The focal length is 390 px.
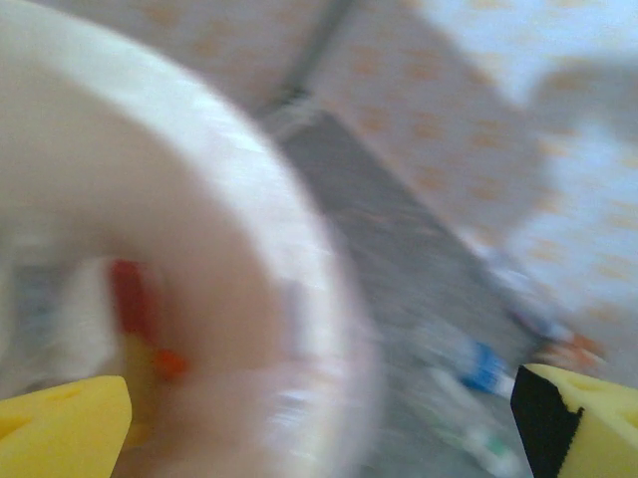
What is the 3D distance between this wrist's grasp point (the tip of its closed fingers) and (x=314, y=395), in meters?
0.069

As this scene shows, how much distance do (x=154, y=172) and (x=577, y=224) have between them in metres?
0.607

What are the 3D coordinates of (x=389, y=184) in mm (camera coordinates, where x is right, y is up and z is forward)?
(130, 96, 679)

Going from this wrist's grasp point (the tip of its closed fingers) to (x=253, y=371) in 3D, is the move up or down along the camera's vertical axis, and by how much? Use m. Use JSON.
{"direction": "down", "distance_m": 0.030}

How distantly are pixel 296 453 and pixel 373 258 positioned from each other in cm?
46.1

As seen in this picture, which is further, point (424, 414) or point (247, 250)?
point (424, 414)

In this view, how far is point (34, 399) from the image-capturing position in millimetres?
78

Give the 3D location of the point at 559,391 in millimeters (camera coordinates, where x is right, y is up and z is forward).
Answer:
(47, -29, 75)

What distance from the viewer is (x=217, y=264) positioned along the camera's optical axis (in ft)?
0.843

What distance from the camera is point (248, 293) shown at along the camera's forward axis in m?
0.234

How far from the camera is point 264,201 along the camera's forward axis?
0.682 feet

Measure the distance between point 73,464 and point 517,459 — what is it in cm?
65.9

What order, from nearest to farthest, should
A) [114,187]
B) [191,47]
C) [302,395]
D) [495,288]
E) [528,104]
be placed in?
[302,395] < [114,187] < [191,47] < [528,104] < [495,288]

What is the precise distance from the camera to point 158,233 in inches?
11.36

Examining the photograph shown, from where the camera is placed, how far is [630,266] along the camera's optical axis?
582 millimetres

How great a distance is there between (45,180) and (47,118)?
0.054 metres

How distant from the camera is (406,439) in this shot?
498 mm

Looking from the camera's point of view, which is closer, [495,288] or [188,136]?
[188,136]

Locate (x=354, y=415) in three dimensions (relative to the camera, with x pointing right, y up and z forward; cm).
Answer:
(4.9, -21.6, 47.9)

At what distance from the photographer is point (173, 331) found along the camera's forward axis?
31.1 cm

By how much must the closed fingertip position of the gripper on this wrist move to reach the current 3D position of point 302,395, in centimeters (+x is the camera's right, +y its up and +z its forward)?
(-0.6, -2.8, 6.4)

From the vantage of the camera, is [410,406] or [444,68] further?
[444,68]

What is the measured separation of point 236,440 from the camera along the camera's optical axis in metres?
0.172

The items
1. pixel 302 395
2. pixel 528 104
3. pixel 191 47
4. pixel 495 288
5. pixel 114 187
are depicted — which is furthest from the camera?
pixel 495 288

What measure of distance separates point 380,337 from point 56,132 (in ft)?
1.459

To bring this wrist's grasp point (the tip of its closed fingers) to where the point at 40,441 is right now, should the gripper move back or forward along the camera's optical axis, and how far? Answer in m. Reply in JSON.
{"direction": "back", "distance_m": 0.026}

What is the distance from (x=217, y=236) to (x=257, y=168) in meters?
0.064
